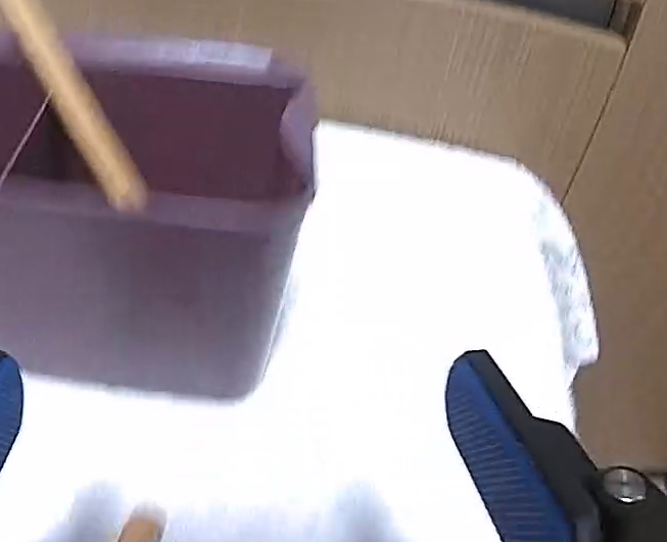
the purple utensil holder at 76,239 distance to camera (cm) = 16.7
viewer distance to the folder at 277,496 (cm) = folder not visible
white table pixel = 392,229
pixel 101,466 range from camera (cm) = 21.0
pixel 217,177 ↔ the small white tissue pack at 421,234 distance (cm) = small white tissue pack not found
